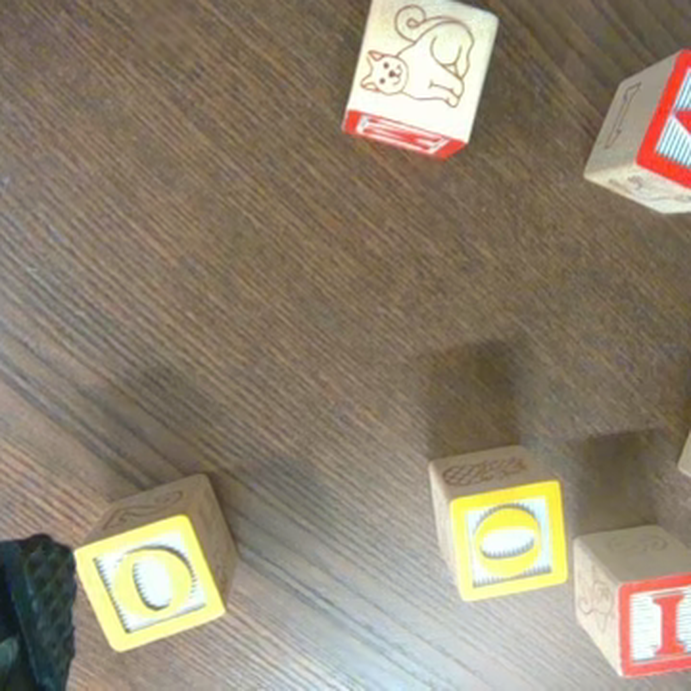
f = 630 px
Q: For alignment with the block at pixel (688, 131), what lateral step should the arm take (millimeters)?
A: right: 79
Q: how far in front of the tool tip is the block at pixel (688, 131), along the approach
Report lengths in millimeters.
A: 96
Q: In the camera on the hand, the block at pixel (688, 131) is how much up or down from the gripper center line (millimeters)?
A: up: 52
